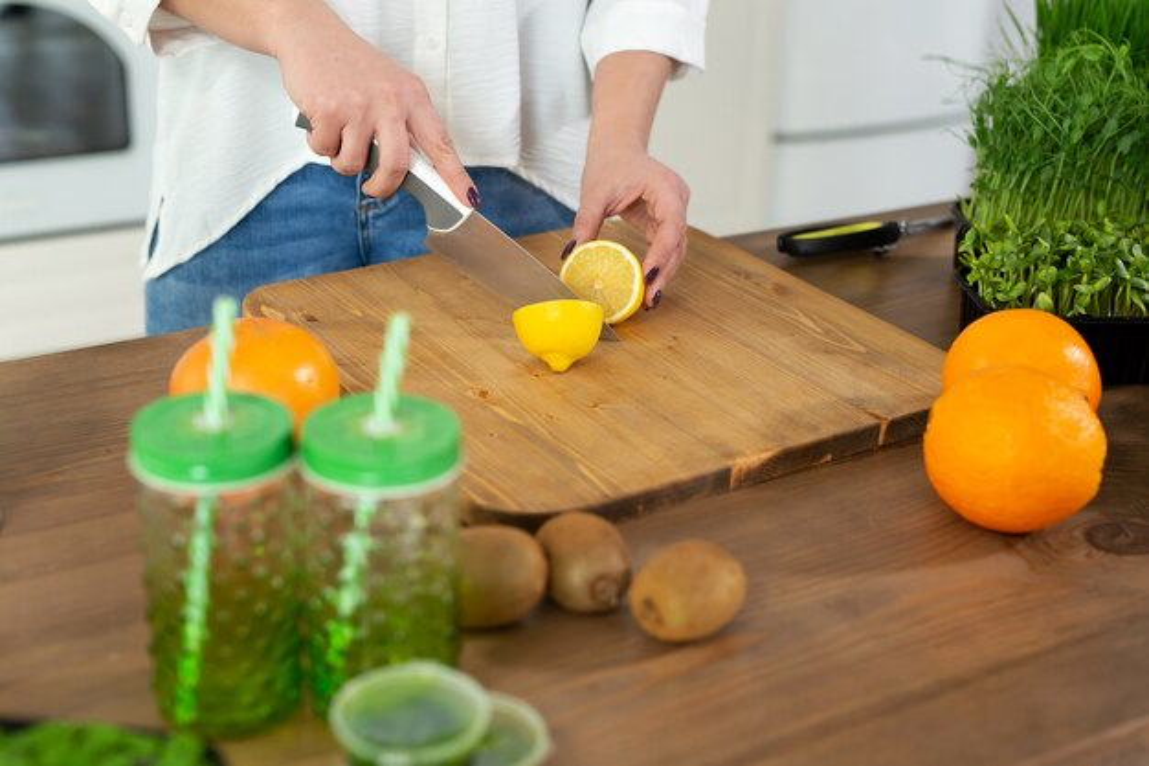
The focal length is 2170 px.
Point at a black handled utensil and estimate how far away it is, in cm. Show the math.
Location: (854, 236)
Endpoints: (779, 247), (953, 221)
Size in the image = √((953 − 779)² + (247 − 221)²) = 176 px
Actual size ≈ 13.1 cm
Depth = focal length × actual size / size in the image = 2170 × 13.1 / 176 = 161.5 cm
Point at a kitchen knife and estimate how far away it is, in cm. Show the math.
Location: (476, 239)
Endpoints: (300, 114), (615, 338)
Size in the image = √((615 − 300)² + (338 − 114)²) = 387 px
Actual size ≈ 25.2 cm
Depth = focal length × actual size / size in the image = 2170 × 25.2 / 387 = 141.3 cm
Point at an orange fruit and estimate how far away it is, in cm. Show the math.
Location: (1014, 449)
Endpoints: (925, 434), (1102, 463)
Size in the image = √((1102 − 925)² + (463 − 434)²) = 179 px
Actual size ≈ 9.3 cm
Depth = focal length × actual size / size in the image = 2170 × 9.3 / 179 = 112.7 cm
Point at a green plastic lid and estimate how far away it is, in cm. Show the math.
Location: (204, 447)
Endpoints: (129, 445), (290, 436)
Size in the image = √((290 − 129)² + (445 − 436)²) = 161 px
Actual size ≈ 6.8 cm
Depth = focal length × actual size / size in the image = 2170 × 6.8 / 161 = 91.7 cm
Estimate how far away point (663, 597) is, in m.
1.031
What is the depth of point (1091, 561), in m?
1.142
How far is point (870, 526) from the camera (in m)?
1.167
